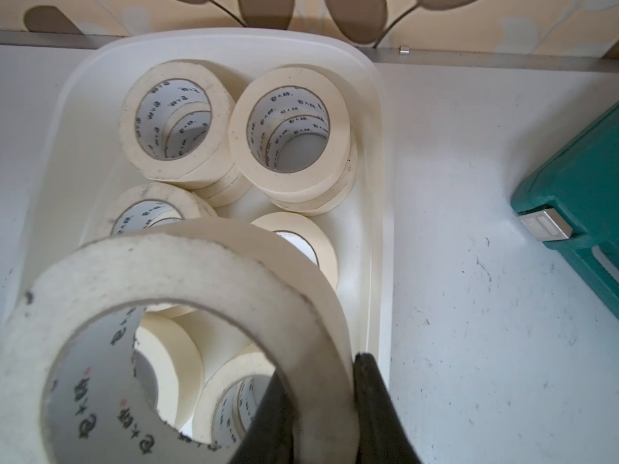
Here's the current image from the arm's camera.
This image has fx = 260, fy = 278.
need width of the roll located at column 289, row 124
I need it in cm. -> 11.4 cm
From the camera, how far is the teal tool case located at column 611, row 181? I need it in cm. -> Its depth is about 23.5 cm.
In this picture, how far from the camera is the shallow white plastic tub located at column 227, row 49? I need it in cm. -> The camera is 26.2 cm from the shallow white plastic tub located at column 227, row 49.
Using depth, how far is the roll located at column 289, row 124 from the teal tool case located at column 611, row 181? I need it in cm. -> About 30.9 cm apart.
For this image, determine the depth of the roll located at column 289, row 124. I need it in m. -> 0.286 m or so.
